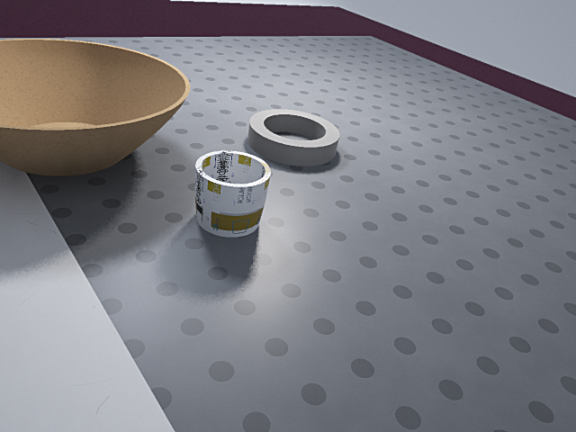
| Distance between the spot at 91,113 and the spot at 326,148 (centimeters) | 27 centimeters |
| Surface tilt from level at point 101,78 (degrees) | 50 deg |
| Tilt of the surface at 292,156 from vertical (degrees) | 0 deg |
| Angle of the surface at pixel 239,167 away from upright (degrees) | 1 deg |
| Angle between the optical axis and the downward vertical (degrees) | 57 deg |
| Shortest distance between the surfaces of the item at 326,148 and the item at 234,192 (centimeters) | 10 centimeters |
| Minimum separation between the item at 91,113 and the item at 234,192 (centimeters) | 5 centimeters |
